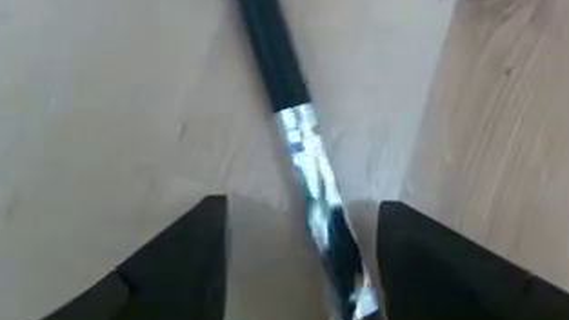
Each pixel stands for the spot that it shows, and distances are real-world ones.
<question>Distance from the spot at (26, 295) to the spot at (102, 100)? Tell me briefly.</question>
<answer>Approximately 3.8 centimeters.</answer>
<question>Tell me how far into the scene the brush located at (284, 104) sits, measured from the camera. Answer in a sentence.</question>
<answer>That's 11.2 centimeters.</answer>
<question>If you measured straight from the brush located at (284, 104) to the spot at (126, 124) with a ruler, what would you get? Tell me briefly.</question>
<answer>Roughly 3.0 centimeters in a straight line.</answer>
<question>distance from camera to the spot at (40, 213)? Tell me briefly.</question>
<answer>Estimated at 10.6 centimeters.</answer>
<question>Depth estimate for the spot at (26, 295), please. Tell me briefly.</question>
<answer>Somewhere near 10.6 centimeters.</answer>
